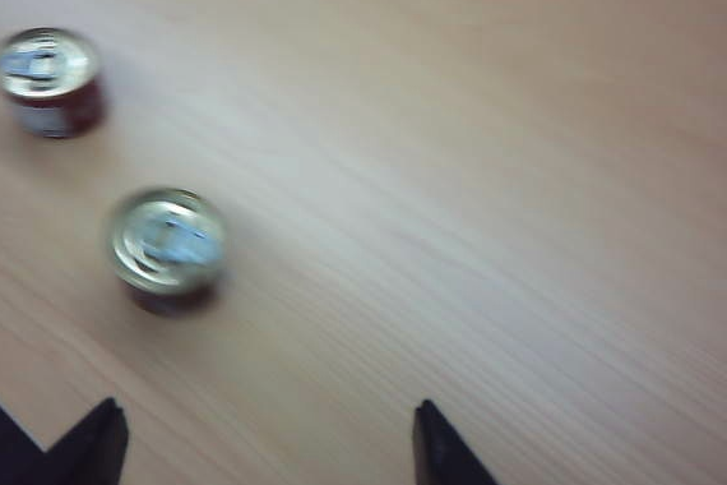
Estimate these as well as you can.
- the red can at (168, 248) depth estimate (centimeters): 26.4
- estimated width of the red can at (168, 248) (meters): 0.052
